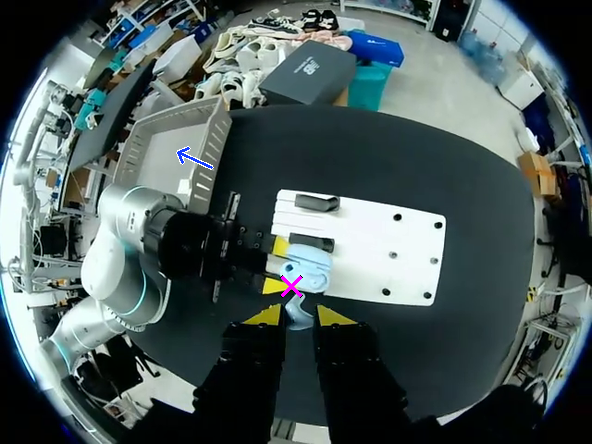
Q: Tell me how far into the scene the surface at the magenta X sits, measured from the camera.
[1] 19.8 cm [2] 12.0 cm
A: [1] 19.8 cm
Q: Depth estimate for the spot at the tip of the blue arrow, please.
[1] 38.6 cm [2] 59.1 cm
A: [1] 38.6 cm
